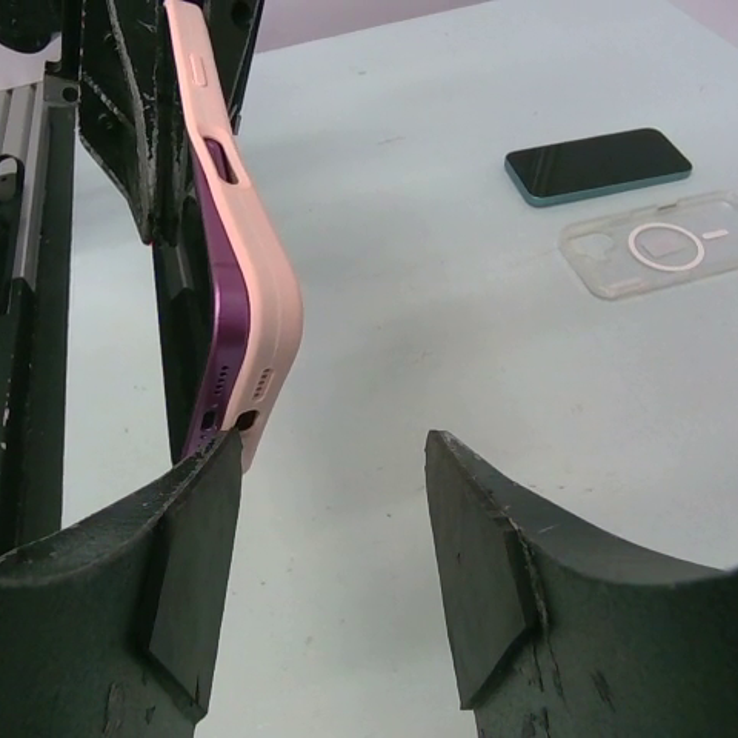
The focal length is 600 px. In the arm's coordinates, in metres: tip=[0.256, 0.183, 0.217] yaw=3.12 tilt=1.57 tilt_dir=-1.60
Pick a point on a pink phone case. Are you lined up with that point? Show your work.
Pink phone case: pixel (266, 269)
Going straight down, the gripper lands at: (366, 655)
Error right in the picture: about -0.010 m
Error up in the picture: about 0.015 m
Picture right, in the arm's axes = (cos(yaw), sin(yaw)) = (cos(3.12), sin(3.12)) = (-1.000, 0.022)
Picture up, in the arm's axes = (-sin(yaw), cos(yaw)) = (-0.022, -1.000)
Move = error right * picture right + error up * picture up = -0.010 * (-1.000, 0.022) + 0.015 * (-0.022, -1.000) = (0.010, -0.015) m
New position = tip + move = (0.256, 0.183) + (0.010, -0.015) = (0.266, 0.168) m
Length of the move = sqrt(0.010^2 + (-0.015)^2) = 0.018 m
Lined up (within 0.02 m)? 0.018 < 0.02, so yes
